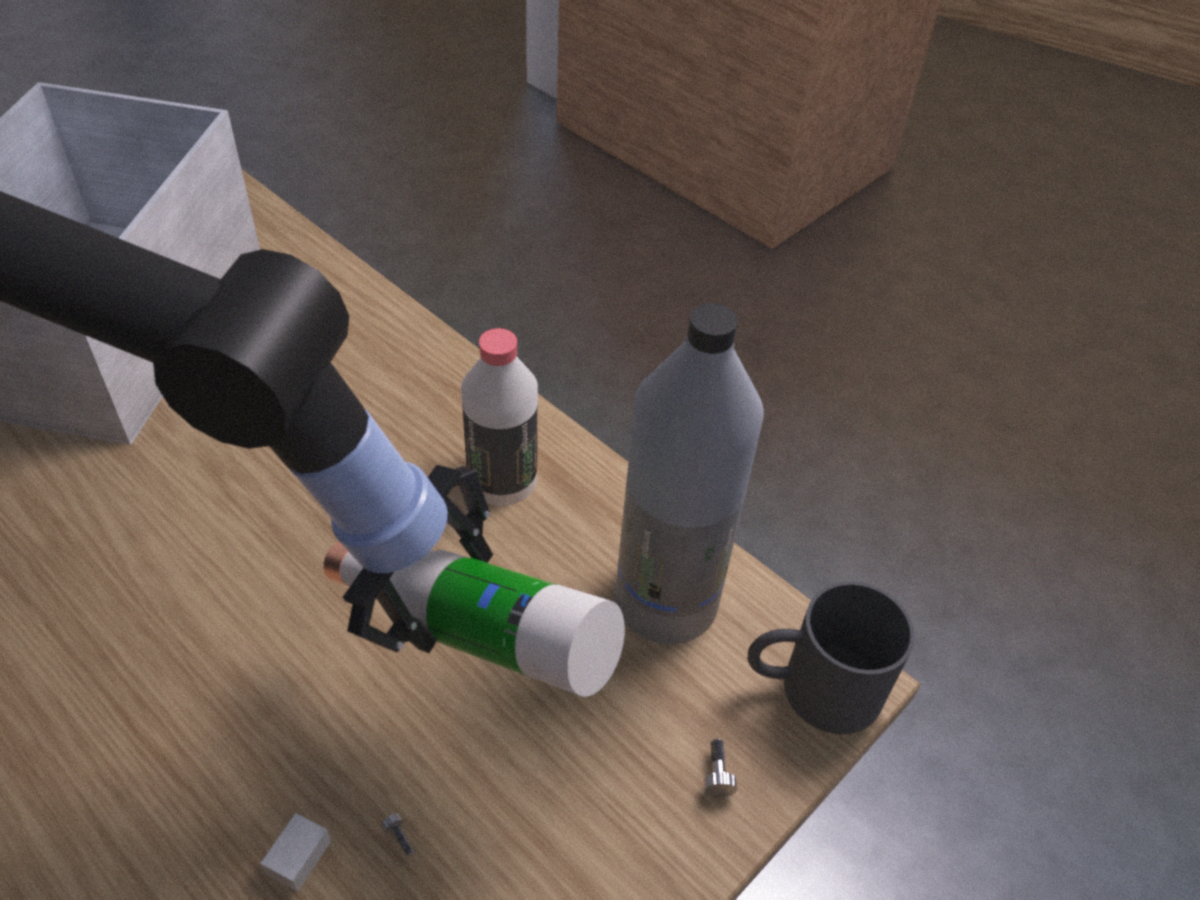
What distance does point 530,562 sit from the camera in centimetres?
91.9

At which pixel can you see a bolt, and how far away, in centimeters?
[395, 828], 74.9 centimeters

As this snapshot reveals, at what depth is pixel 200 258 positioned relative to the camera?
1.054 meters

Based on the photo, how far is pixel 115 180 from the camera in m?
1.144

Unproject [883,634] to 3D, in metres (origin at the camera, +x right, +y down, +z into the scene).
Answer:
(0.219, 0.143, 0.828)

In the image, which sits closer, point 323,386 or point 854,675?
point 323,386

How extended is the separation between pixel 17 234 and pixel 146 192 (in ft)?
2.196

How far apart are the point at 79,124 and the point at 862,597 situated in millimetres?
904

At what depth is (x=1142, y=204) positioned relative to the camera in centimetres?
257.7

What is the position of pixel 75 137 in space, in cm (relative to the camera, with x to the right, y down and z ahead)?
(-54.5, -32.5, 111.1)

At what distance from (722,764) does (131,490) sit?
1.858 ft

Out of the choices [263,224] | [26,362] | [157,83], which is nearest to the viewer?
[26,362]

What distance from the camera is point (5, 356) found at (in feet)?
3.032

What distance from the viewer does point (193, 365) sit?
1.678ft

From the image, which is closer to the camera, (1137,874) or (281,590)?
(281,590)

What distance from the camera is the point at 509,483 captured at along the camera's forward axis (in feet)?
3.074

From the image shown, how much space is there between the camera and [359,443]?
1.924ft

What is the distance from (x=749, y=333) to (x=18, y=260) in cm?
177.6
